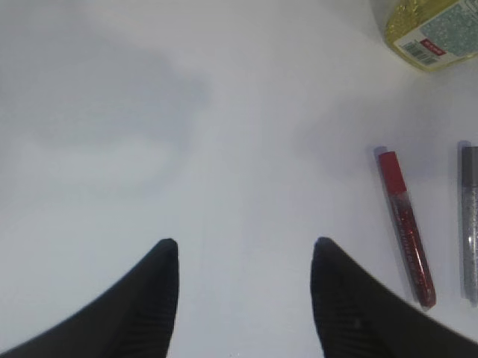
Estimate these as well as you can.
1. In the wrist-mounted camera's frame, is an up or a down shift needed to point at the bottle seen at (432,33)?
Up
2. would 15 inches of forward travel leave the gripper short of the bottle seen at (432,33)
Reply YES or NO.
NO
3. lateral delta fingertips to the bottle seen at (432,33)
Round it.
Right: 5 inches
